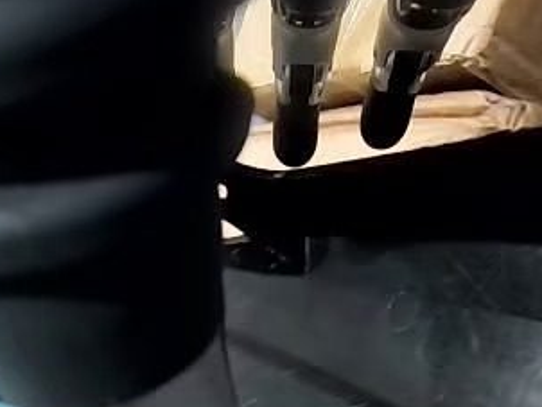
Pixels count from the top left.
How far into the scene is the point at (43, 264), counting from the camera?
2.4 in.

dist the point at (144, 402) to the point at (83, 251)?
1.2 in.

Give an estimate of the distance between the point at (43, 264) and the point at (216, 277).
1.0 in.

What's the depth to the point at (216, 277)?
3.1 in.

